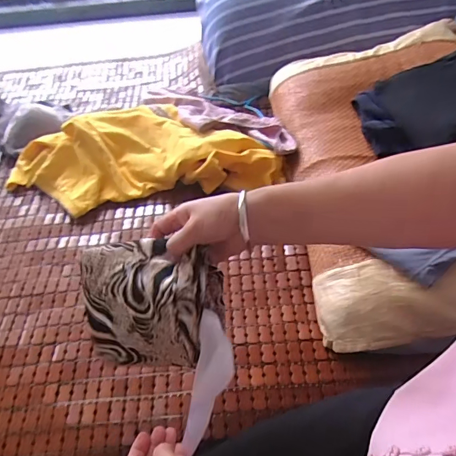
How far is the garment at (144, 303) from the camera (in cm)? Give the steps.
Endpoints: (83, 303), (224, 303)
True size ≈ 15.3 cm
Size in the image = 224 − 83 = 141 px
Focal length ≈ 410 px
Depth = focal length × true size / size in the image = 410 × 15.3 / 141 = 44.5 cm
